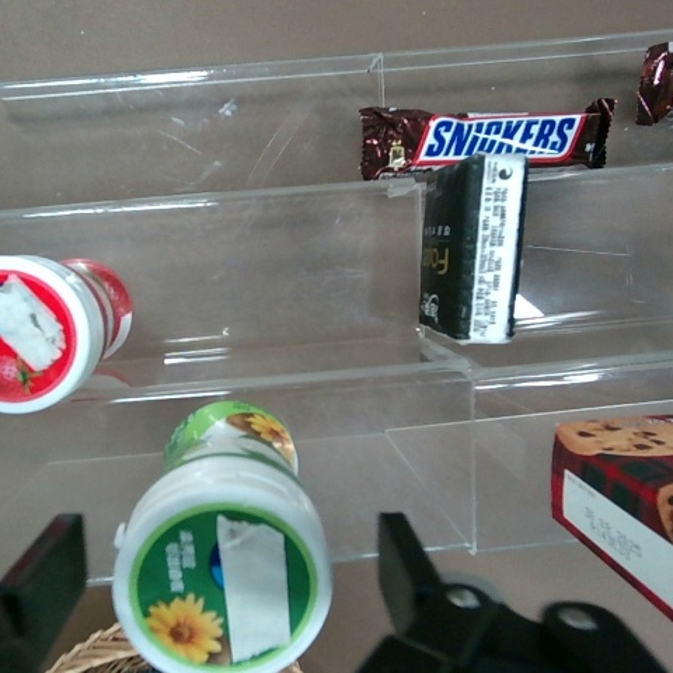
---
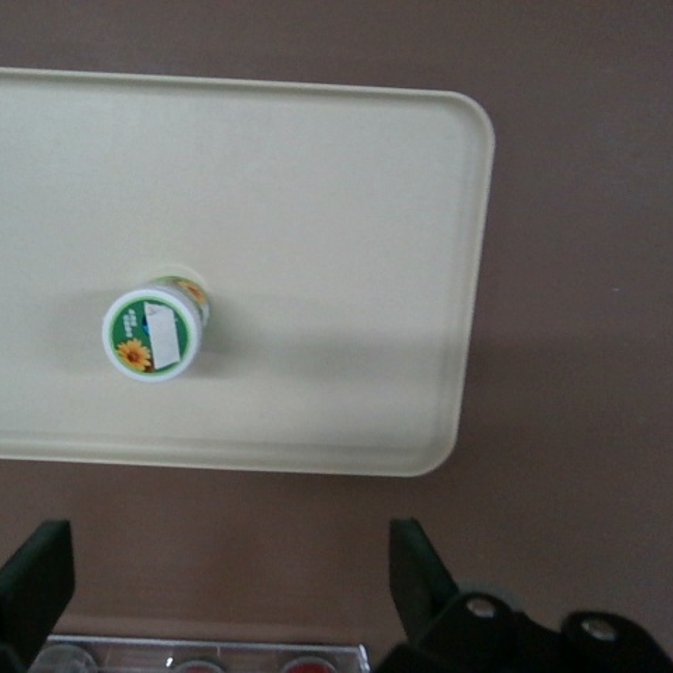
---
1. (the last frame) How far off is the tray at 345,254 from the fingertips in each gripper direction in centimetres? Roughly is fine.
Move the gripper 6 cm to the right, 8 cm up and 23 cm forward.
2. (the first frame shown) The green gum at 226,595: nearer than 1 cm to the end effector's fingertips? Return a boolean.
false
